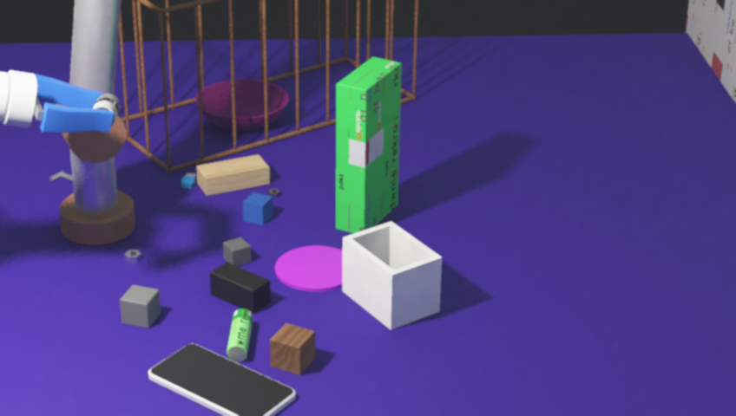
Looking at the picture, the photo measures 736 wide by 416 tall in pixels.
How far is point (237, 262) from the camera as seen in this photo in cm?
169.5

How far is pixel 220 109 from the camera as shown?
6.707 feet

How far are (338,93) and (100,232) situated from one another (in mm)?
320

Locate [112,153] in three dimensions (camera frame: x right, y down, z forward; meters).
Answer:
(-0.290, -0.062, 1.690)

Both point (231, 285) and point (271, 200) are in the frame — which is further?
point (271, 200)

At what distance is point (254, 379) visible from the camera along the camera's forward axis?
4.901 feet

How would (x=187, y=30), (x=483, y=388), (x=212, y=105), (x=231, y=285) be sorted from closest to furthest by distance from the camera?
(x=483, y=388), (x=231, y=285), (x=212, y=105), (x=187, y=30)

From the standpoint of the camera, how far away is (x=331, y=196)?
184.8cm

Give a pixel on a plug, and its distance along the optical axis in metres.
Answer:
[188, 180], 1.861 metres

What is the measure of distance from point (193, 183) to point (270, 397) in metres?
0.464

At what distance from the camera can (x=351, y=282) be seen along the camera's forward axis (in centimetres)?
163.5

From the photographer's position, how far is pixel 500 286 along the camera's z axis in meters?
1.669

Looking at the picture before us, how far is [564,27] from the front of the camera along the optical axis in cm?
410.7

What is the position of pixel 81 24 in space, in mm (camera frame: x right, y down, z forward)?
(-313, -200, 1628)

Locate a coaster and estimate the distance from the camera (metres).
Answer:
[311,269], 1.688 metres

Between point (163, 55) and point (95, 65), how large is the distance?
0.591 ft

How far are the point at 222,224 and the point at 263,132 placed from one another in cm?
25.3

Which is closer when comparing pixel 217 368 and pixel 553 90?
pixel 217 368

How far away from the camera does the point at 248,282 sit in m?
1.610
